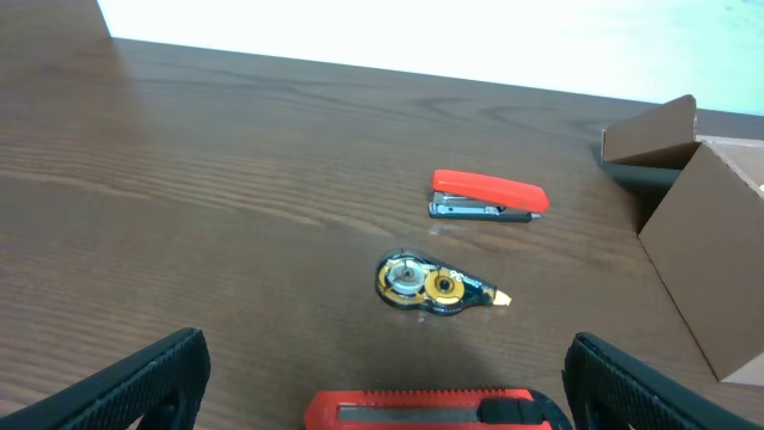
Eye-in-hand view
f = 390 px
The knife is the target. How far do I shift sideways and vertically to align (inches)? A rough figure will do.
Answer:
1 to the right, then 5 down
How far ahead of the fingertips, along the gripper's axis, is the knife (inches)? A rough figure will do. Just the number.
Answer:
3
